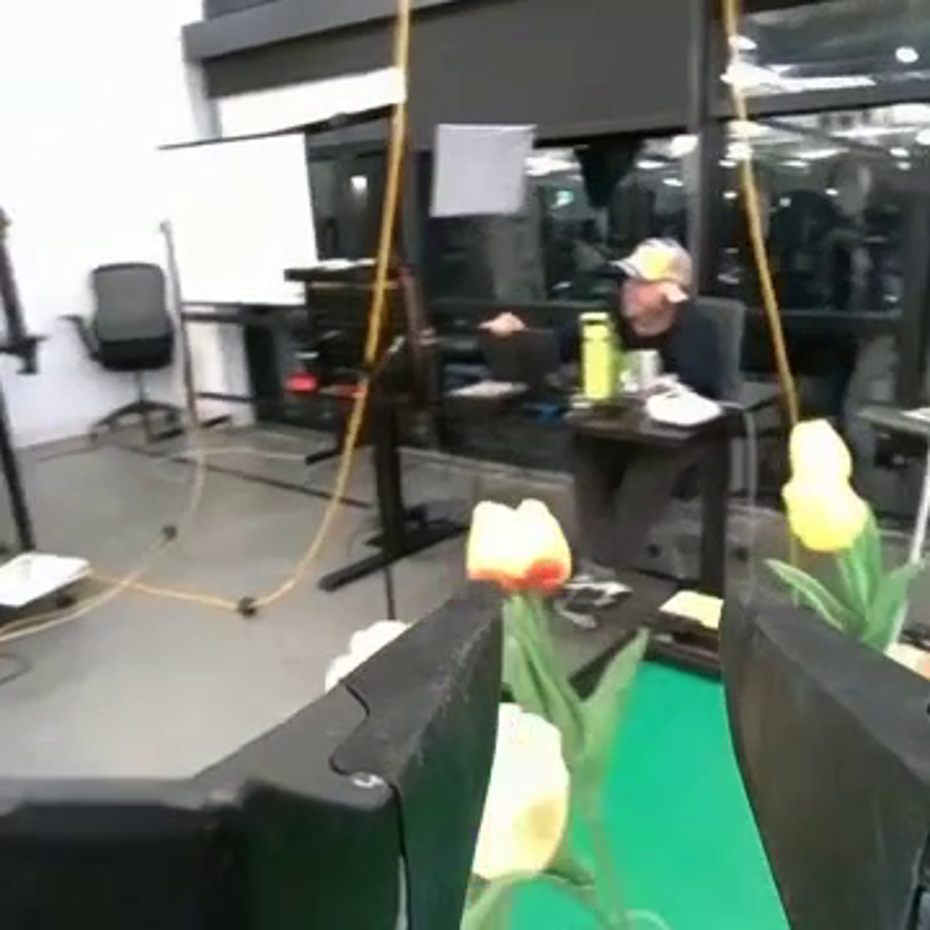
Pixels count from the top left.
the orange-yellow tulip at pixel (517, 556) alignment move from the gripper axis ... left: 2.1 cm, down: 11.1 cm
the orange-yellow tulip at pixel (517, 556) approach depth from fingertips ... 25.1 cm
